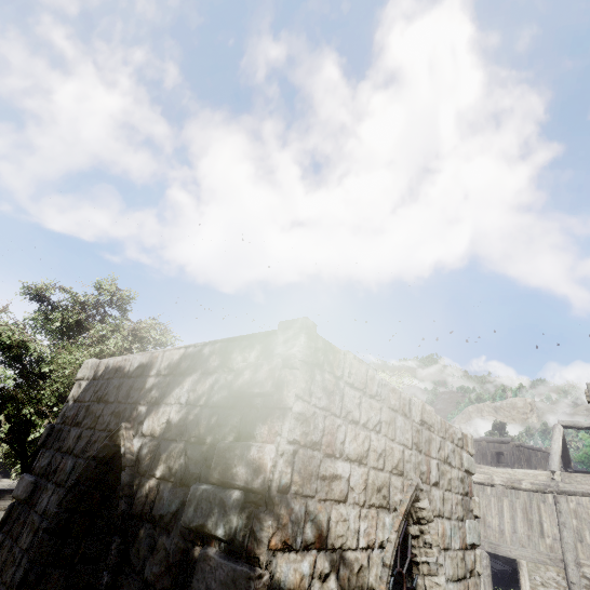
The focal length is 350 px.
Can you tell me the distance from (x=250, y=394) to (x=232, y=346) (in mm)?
865

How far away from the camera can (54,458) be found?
6230mm

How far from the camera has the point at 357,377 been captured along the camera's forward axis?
4.46 metres

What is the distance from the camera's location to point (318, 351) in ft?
12.9

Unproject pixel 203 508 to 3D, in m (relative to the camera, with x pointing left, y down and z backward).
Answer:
(0.85, 2.05, -3.40)

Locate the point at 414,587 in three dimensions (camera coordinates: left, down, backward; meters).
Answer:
(-1.71, 4.19, -4.93)

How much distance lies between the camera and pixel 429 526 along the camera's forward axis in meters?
5.15

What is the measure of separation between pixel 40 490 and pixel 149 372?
2.74 m

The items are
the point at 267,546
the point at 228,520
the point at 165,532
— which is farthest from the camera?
the point at 165,532

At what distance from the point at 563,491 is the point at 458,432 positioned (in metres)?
11.5

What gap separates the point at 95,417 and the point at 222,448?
351 centimetres

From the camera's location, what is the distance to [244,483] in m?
3.25

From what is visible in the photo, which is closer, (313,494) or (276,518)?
(276,518)

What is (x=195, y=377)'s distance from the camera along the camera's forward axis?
4.70 meters

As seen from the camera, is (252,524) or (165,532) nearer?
(252,524)

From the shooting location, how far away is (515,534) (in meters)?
14.1

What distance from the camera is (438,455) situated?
5.97 m

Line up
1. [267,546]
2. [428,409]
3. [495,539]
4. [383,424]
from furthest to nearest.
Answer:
1. [495,539]
2. [428,409]
3. [383,424]
4. [267,546]

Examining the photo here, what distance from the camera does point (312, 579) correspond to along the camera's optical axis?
3.24 metres

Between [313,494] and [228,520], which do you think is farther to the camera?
[313,494]

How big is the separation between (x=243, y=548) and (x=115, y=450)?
9.81ft

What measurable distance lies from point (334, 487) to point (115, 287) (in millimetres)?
10404

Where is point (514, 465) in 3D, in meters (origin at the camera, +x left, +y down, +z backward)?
(-17.80, 13.94, -27.23)
